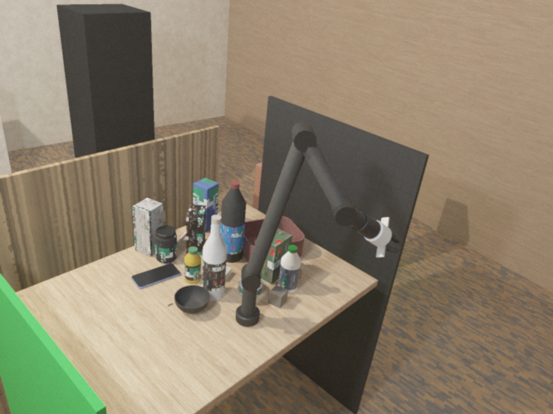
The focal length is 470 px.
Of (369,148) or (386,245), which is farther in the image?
(369,148)

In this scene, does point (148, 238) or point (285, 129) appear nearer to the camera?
point (148, 238)

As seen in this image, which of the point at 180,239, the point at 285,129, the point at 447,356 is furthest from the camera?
the point at 447,356

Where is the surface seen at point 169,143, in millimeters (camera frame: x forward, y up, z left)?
(1972, 264, 446)

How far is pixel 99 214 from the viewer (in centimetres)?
186.2

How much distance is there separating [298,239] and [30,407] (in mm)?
1046

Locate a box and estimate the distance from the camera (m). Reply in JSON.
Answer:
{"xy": [195, 228], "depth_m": 1.712}

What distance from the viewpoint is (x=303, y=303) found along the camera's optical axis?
159.1cm

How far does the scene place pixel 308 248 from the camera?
1883 millimetres

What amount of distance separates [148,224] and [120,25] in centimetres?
138.3

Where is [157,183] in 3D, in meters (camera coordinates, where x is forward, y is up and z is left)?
(2.013, 0.099, 0.506)

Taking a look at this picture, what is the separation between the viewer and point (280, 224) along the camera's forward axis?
194.0cm

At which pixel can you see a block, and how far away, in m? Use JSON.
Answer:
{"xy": [278, 296], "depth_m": 1.541}

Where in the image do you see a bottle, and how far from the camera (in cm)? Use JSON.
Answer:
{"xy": [233, 222], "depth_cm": 166.5}

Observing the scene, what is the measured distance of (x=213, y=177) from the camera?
2243 millimetres

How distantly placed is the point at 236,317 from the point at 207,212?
52.6 centimetres

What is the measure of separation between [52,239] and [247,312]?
826 millimetres

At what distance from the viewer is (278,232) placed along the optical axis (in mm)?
1665

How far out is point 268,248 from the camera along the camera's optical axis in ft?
4.43

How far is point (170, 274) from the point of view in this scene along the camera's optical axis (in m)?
1.65
